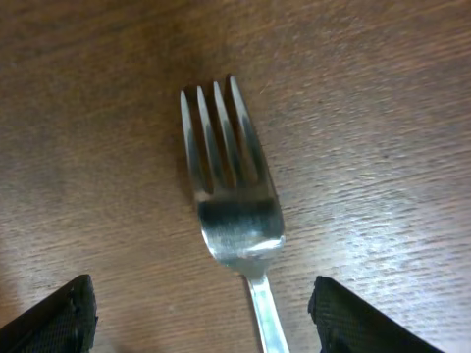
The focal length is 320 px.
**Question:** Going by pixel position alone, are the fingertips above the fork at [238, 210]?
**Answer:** No.

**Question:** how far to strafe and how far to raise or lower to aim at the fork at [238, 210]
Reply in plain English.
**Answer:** 12 mm right and 17 mm up to line up with the fork at [238, 210].

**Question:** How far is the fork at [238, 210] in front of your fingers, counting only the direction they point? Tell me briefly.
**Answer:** Something like 18 mm.

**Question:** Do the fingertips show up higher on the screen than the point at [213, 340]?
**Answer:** Yes.

